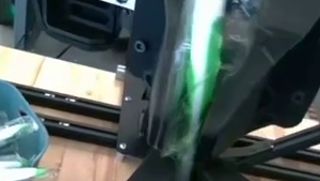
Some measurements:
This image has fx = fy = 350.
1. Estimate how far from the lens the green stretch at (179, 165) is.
Approximately 9.4 cm.
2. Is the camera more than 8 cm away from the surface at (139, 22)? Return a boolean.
True
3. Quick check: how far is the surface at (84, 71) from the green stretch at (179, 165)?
Approximately 55.8 cm.
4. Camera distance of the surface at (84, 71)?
Approximately 63.1 cm.
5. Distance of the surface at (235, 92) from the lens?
Approximately 9.6 cm.
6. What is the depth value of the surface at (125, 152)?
Approximately 50.3 cm.
